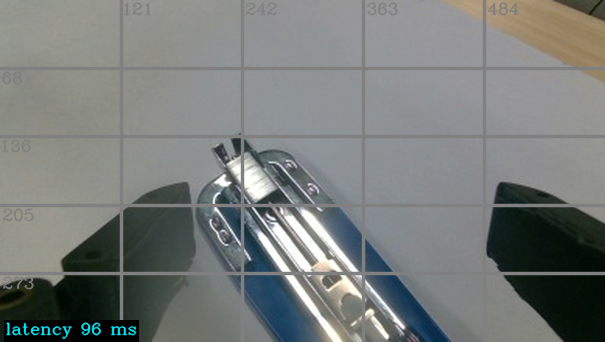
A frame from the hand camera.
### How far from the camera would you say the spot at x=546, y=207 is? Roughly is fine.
8 centimeters.

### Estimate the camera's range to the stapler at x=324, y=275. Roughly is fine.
12 centimeters.

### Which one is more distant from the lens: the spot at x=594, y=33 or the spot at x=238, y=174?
The spot at x=594, y=33.

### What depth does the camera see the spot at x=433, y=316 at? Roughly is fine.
14 centimeters.

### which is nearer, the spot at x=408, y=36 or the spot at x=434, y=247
The spot at x=434, y=247.

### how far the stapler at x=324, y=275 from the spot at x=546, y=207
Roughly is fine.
7 centimeters.

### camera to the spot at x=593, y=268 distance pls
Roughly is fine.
6 centimeters.

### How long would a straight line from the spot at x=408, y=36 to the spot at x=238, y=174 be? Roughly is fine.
17 centimeters.

